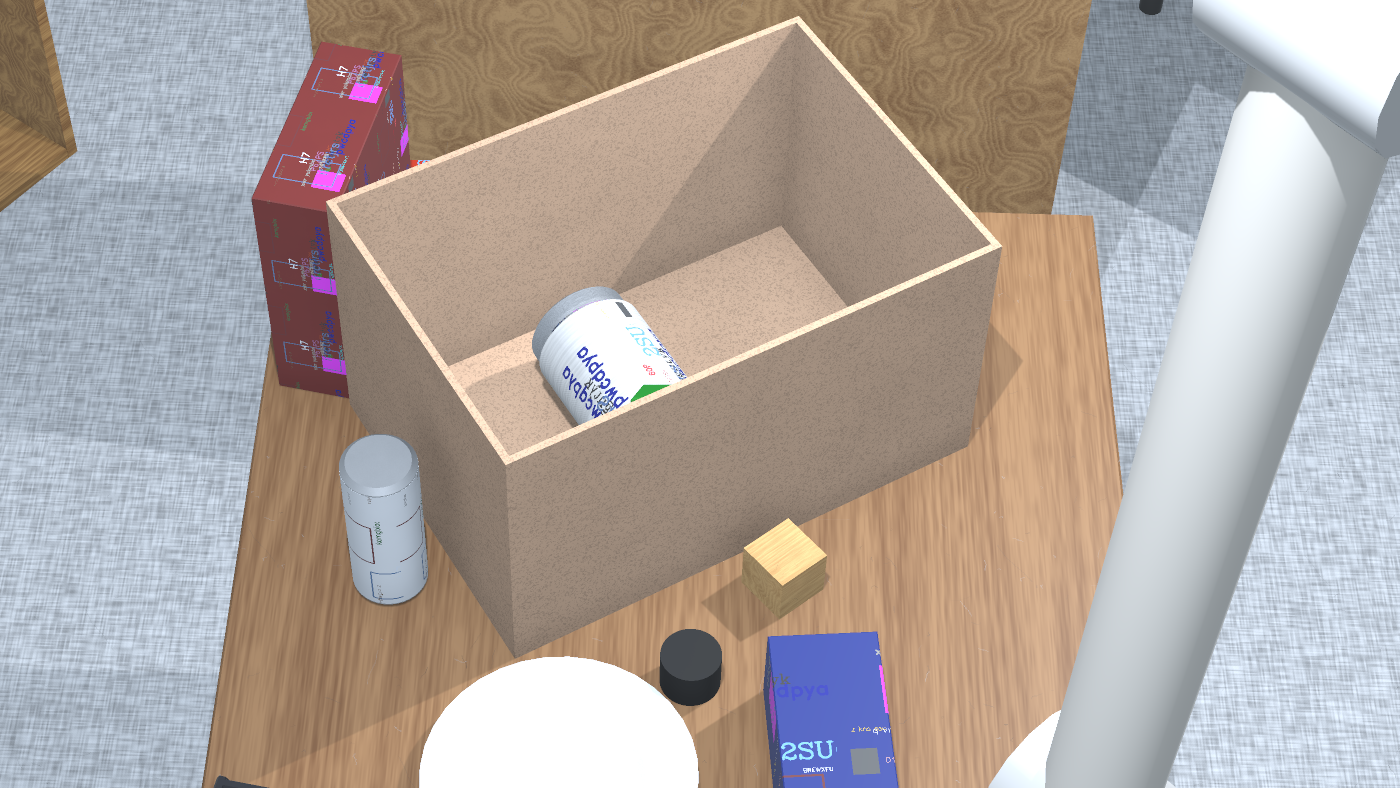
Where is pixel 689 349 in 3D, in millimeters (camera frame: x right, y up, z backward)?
(-8, 34, -2010)

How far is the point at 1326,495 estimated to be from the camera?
2.77m

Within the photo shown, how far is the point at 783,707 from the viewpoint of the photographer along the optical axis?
173.5cm

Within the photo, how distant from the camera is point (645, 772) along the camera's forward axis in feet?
5.81

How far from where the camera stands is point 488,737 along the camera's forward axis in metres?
1.78

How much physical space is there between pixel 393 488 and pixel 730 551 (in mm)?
264

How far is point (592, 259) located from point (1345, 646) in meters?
1.04

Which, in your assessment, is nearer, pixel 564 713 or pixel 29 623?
pixel 564 713

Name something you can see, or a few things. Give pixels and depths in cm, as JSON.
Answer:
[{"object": "block", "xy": [783, 568], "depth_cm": 183.7}, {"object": "box", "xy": [294, 189], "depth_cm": 182.8}]

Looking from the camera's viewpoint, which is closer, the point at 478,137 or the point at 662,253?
the point at 662,253

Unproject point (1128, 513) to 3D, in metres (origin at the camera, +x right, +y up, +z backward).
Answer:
(0.216, -0.060, -1.333)

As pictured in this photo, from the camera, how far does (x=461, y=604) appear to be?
6.105 ft

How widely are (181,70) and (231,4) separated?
0.12m

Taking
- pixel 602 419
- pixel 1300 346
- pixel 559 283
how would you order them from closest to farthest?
pixel 1300 346 < pixel 602 419 < pixel 559 283

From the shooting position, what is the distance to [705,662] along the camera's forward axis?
1.80m

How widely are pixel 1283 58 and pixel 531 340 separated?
1.01 m

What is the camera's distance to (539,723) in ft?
5.89

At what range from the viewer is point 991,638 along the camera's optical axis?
1.85m
